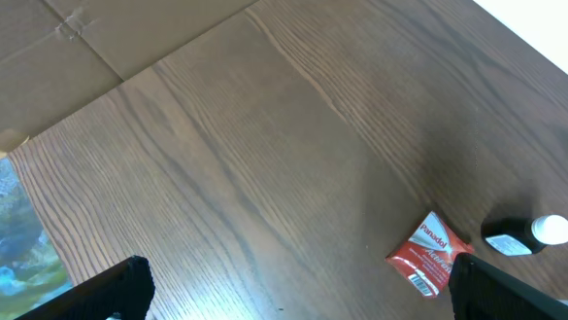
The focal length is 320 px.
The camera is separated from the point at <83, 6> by 453 mm.
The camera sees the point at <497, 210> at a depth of 440 mm.
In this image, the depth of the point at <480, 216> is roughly 438 mm.
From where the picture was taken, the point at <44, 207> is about 473 mm away.
